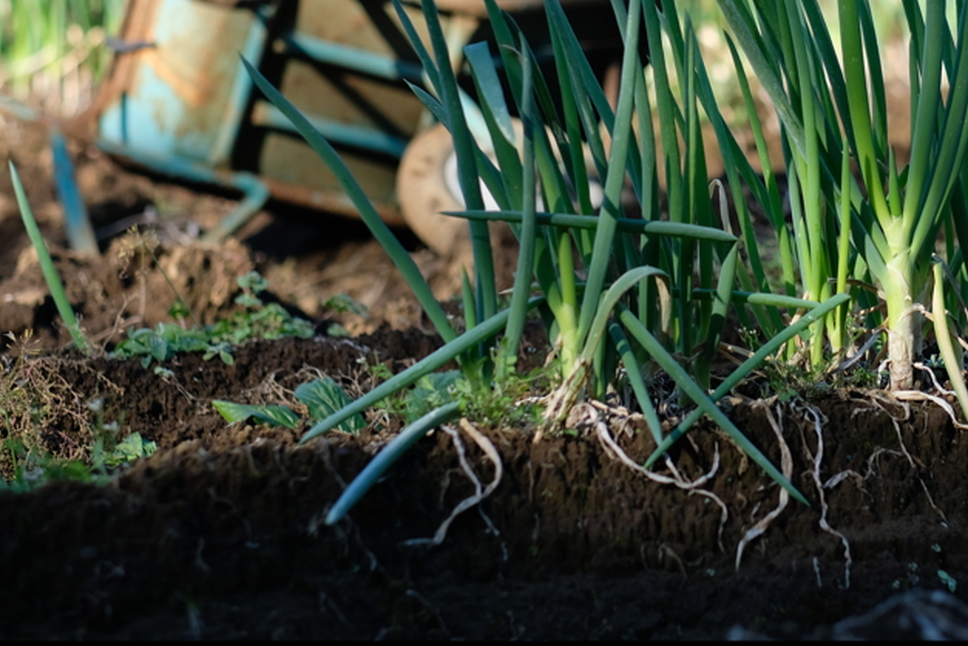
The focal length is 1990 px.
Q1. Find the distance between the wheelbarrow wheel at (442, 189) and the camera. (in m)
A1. 2.75 m

